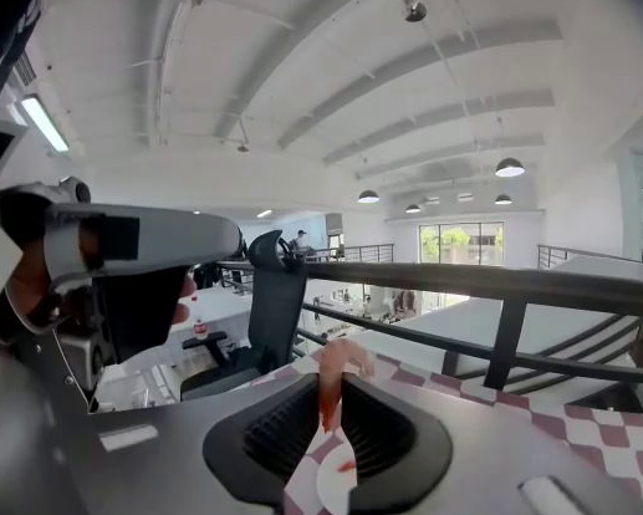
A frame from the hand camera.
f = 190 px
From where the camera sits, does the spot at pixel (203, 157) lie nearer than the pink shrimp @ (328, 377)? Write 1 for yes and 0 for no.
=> 0
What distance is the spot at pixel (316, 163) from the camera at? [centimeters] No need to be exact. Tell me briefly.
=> The spot at pixel (316, 163) lies at roughly 498cm from the camera.
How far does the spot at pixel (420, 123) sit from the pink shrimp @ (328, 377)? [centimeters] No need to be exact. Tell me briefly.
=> Taking depth into account, the pink shrimp @ (328, 377) and the spot at pixel (420, 123) are 465cm apart.
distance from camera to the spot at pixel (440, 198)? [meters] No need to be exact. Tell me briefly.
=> Along the camera's viewing axis, the spot at pixel (440, 198) is 5.27m out.
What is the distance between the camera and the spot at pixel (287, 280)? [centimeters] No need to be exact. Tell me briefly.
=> The spot at pixel (287, 280) sits 72cm from the camera.
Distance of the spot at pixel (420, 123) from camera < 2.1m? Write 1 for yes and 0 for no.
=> 0
